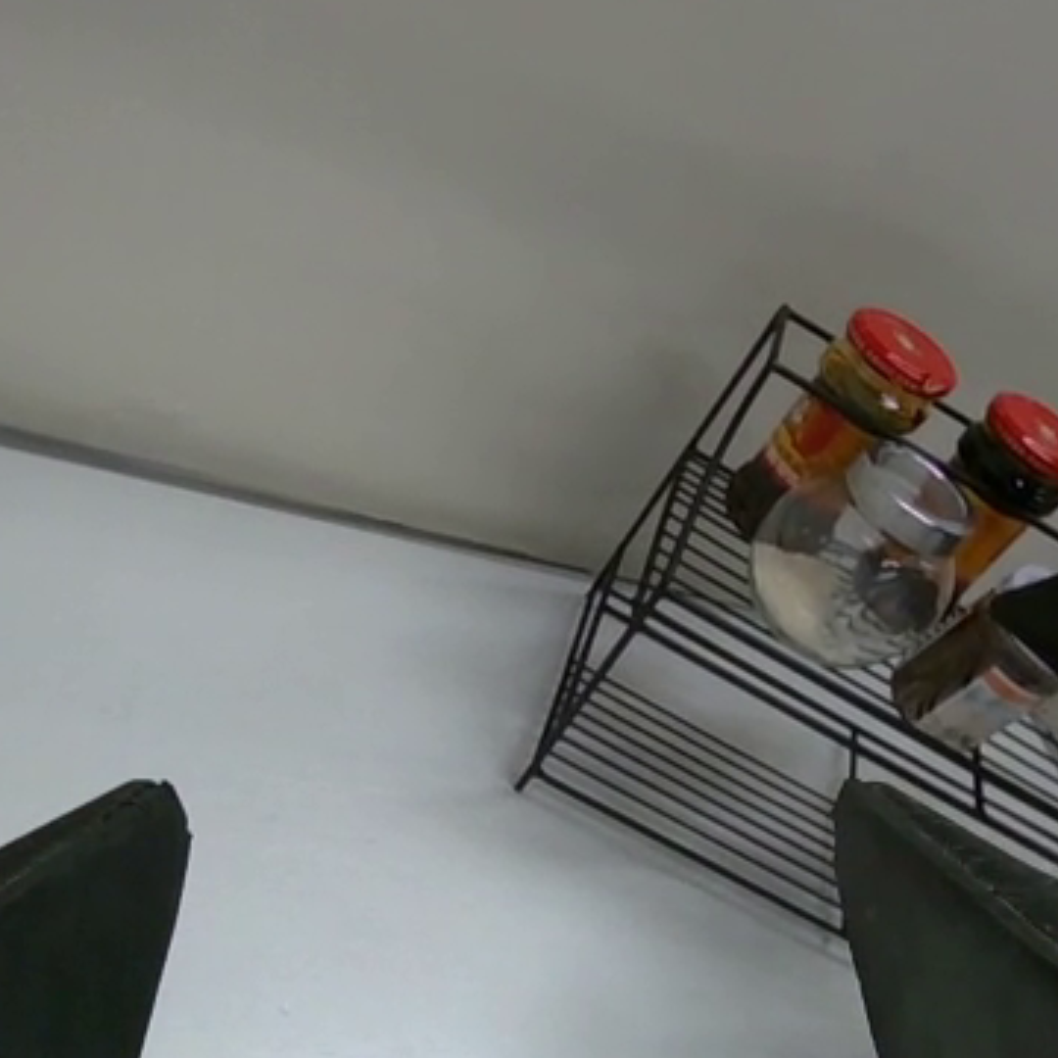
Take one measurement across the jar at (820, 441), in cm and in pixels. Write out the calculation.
Actual size ≈ 14.3 cm
Edge pixels: (740, 530), (922, 330)
Apparent size = √((922 − 740)² + (530 − 330)²) = 270 px
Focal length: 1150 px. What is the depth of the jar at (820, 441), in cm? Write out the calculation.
Depth = focal length × actual size / apparent size = 1150 × 14.3 / 270 = 60.9 cm
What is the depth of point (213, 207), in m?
0.599
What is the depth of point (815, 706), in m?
0.792
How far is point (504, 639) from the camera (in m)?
0.736
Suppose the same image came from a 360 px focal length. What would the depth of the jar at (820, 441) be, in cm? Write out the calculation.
Depth = focal length × actual size / apparent size = 360 × 14.3 / 270 = 19.1 cm
